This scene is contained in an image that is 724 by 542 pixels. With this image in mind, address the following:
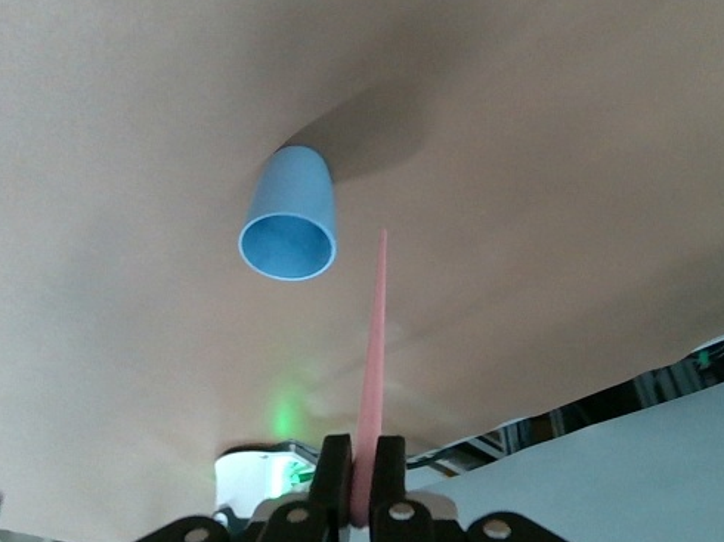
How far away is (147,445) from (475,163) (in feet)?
2.507

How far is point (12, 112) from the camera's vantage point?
1.635 feet

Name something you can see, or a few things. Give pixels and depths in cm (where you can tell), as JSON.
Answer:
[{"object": "cup", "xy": [291, 213], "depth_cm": 43.4}, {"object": "chopstick", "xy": [374, 340]}]

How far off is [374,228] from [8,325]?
482 mm

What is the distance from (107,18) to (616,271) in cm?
56.2

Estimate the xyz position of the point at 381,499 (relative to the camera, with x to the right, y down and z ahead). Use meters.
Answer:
(0.004, 0.050, 0.125)

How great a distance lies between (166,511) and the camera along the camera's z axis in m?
1.240

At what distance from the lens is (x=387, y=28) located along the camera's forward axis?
433 millimetres

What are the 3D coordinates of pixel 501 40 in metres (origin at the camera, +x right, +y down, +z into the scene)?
(0.110, -0.182, 0.437)

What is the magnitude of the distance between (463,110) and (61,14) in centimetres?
31.9

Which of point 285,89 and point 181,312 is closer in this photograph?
point 285,89

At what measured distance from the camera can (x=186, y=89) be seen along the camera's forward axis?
478 millimetres

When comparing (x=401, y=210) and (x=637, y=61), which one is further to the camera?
(x=401, y=210)

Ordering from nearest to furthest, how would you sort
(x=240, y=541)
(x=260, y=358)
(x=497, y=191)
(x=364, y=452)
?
(x=240, y=541) → (x=364, y=452) → (x=497, y=191) → (x=260, y=358)

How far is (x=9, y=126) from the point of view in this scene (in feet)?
1.670

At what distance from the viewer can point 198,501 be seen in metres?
1.190

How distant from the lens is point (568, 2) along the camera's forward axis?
0.412 m

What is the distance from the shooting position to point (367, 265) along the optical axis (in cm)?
63.8
